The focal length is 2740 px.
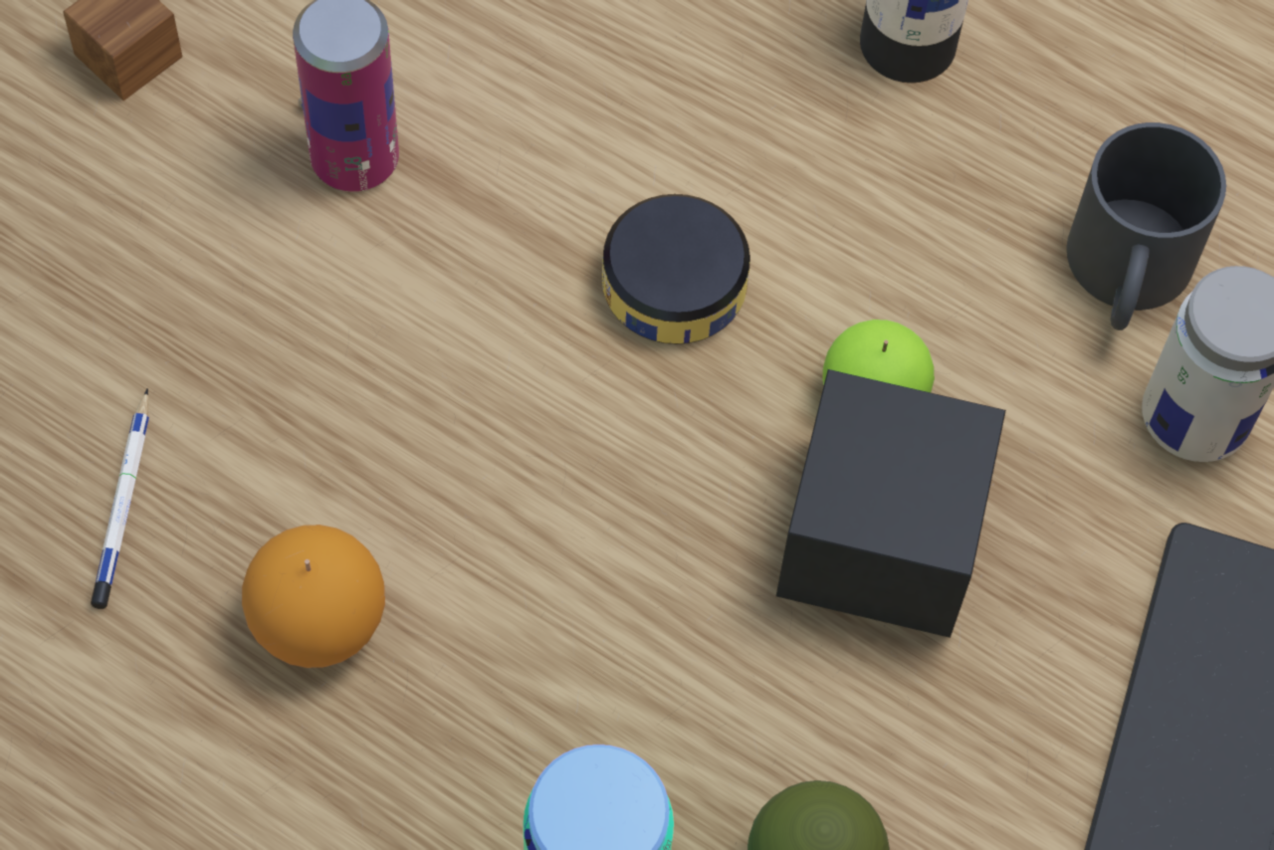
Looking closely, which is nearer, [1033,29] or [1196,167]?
[1196,167]

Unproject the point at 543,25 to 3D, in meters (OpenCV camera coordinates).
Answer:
(-0.057, -0.246, 1.684)

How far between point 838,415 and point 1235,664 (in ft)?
0.845

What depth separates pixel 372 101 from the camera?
154.5 centimetres

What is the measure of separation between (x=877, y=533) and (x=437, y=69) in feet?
1.419

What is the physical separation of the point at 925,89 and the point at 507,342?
0.309 meters

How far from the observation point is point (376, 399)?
1.564 metres

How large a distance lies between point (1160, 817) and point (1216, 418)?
0.223 metres

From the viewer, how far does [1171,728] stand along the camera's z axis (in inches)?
58.11

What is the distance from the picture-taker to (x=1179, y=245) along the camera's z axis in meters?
1.542

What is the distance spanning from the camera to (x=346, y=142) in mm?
1573

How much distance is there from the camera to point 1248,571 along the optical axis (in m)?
1.519

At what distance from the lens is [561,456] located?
5.091 ft

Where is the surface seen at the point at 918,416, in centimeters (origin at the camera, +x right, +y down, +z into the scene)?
(15.1, -0.5, 147.4)

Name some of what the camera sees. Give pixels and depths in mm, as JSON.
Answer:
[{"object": "block", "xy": [123, 41], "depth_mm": 1614}, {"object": "pencil", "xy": [120, 506], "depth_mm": 1520}]

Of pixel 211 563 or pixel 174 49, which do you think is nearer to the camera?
pixel 211 563

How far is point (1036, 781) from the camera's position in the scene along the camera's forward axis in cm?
147.3
